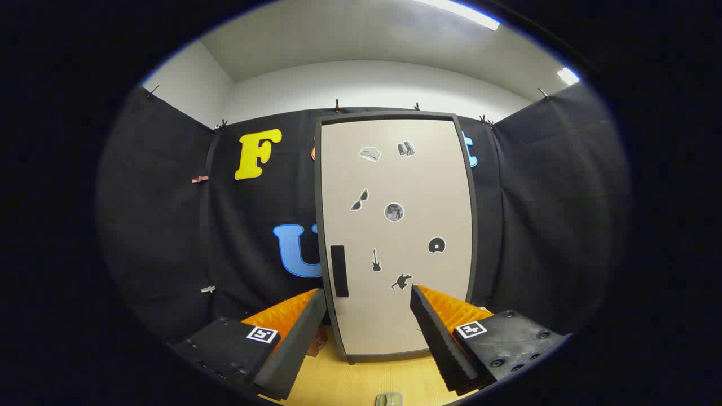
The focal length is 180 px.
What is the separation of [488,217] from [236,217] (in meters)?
1.42

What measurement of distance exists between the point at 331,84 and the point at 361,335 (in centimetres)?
143.0

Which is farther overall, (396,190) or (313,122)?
(313,122)

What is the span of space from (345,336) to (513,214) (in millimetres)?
1113

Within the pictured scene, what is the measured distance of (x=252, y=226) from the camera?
0.78m

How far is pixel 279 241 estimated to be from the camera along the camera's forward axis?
782mm

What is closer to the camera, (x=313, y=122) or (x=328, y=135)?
(x=328, y=135)

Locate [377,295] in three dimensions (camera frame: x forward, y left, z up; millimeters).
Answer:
(386, -25, -226)

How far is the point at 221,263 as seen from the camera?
2.403 ft

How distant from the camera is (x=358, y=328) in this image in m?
0.39

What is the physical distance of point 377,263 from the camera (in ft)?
1.27

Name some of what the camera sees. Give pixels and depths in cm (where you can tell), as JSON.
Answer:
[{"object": "cabinet", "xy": [395, 237], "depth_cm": 38.6}, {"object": "dark handle", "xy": [339, 271], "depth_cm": 38.9}, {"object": "wooden table", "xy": [350, 383]}]

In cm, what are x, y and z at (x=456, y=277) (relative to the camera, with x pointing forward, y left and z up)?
(37.8, -21.6, -18.3)

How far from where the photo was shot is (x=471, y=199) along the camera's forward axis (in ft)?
1.25

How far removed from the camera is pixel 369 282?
1.268ft

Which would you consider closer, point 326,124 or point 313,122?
point 326,124

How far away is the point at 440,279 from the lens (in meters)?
0.38

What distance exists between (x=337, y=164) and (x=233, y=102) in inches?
48.80
